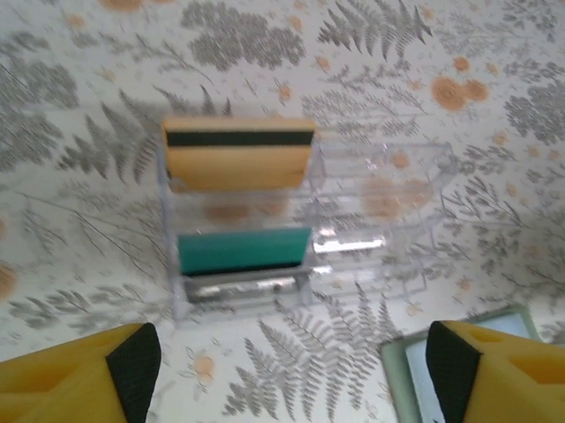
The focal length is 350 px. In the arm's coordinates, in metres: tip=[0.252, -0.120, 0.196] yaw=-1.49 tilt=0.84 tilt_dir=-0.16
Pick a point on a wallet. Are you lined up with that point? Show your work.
Wallet: pixel (406, 379)
Where the gripper would land if lowered vertically: (229, 338)
Gap right in the picture ≈ 0.144 m
Gap up in the picture ≈ -0.034 m
Picture right, in the arm's axes = (cos(yaw), sin(yaw)) = (cos(-1.49), sin(-1.49)) = (0.081, -0.997)
Picture up, in the arm's axes = (-sin(yaw), cos(yaw)) = (0.997, 0.081)
Move = gap right × picture right + gap up × picture up = 0.144 × (0.081, -0.997) + (-0.034) × (0.997, 0.081) = (-0.022, -0.146) m
Goal = tip + move = (0.252, -0.120) + (-0.022, -0.146) = (0.230, -0.266) m
Distance to move = √((-0.022)² + (-0.146)²) = 0.148 m
Lined up (within 0.02 m)? 0.148 ≥ 0.02, so no
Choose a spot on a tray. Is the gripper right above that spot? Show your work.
Tray: pixel (354, 221)
Where the gripper would land if lowered vertically: (229, 338)
Gap right in the picture ≈ 0.109 m
Gap up in the picture ≈ 0.100 m
Picture right, in the arm's axes = (cos(yaw), sin(yaw)) = (cos(-1.49), sin(-1.49)) = (0.081, -0.997)
Picture up, in the arm's axes = (-sin(yaw), cos(yaw)) = (0.997, 0.081)
Move = gap right × picture right + gap up × picture up = 0.109 × (0.081, -0.997) + 0.100 × (0.997, 0.081) = (0.109, -0.101) m
Goal = tip + move = (0.252, -0.120) + (0.109, -0.101) = (0.361, -0.221) m
Distance to move = √(0.109² + (-0.101)²) = 0.149 m
Lined up (within 0.02 m)? 0.149 ≥ 0.02, so no
